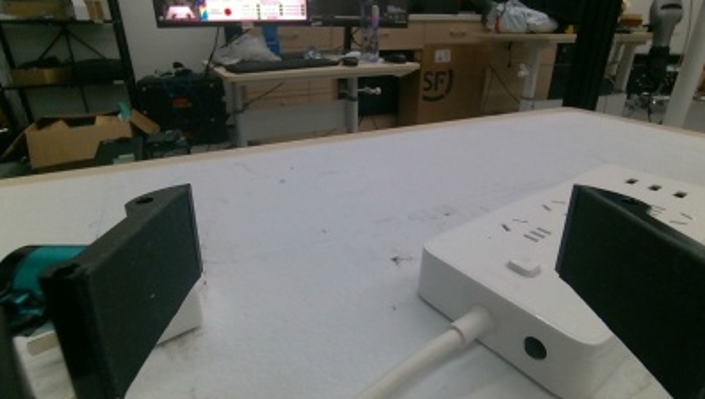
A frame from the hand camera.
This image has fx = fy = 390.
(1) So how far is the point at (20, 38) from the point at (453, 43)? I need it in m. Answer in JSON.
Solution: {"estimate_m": 2.673}
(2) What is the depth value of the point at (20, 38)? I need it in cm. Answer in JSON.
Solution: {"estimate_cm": 230.8}
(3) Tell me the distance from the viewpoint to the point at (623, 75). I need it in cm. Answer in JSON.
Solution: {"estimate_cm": 225.3}
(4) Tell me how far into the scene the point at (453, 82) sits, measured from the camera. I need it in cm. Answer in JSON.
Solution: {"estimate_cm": 252.4}
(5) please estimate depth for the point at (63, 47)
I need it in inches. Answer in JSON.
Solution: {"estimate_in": 93.6}
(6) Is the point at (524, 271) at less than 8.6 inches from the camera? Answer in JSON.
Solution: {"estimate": true}
